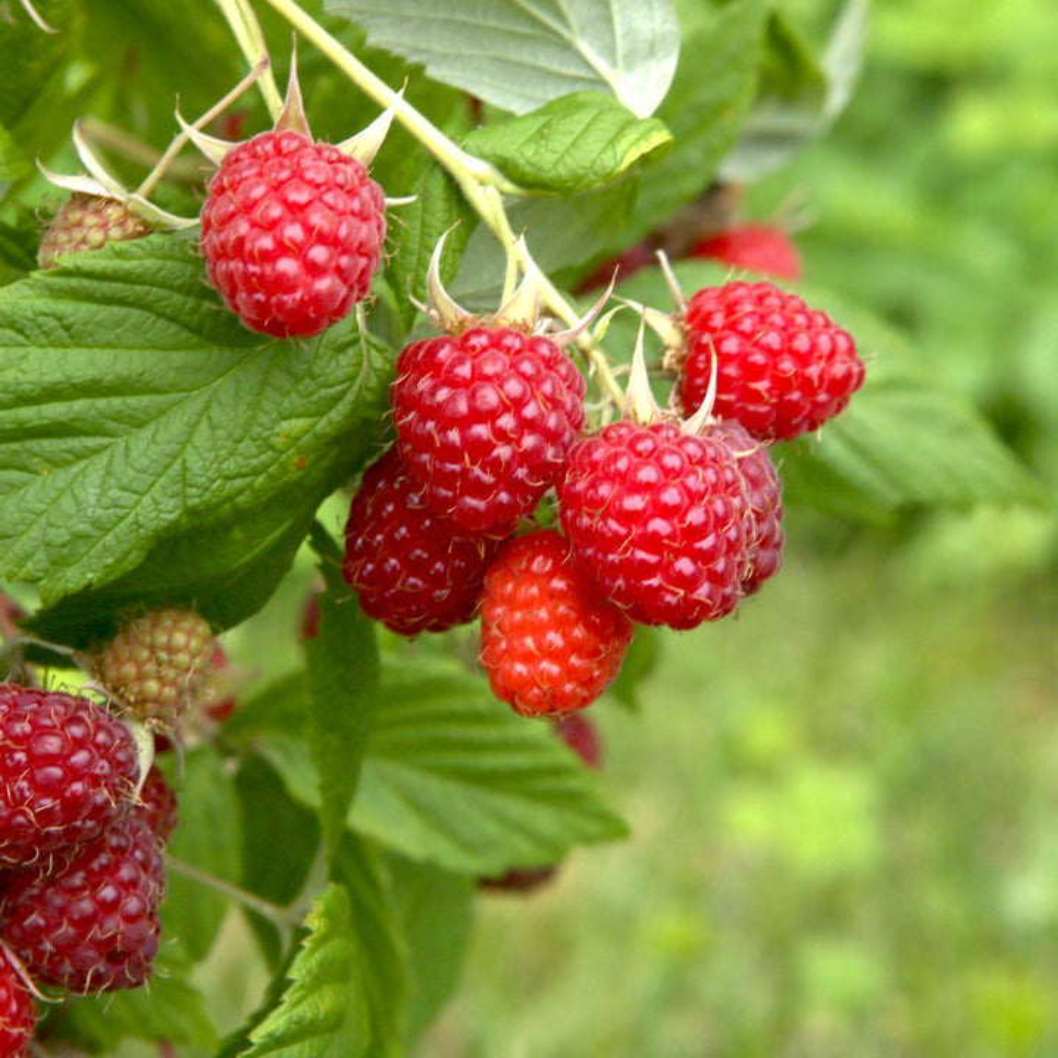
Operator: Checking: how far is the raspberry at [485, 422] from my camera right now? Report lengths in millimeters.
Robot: 222 mm
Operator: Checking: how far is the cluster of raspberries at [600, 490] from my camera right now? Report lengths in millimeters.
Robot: 223 mm
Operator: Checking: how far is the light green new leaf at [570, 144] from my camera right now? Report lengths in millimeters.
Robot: 239 mm
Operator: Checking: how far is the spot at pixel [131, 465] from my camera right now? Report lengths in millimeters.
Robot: 227 mm
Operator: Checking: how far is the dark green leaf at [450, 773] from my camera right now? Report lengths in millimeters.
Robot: 341 mm
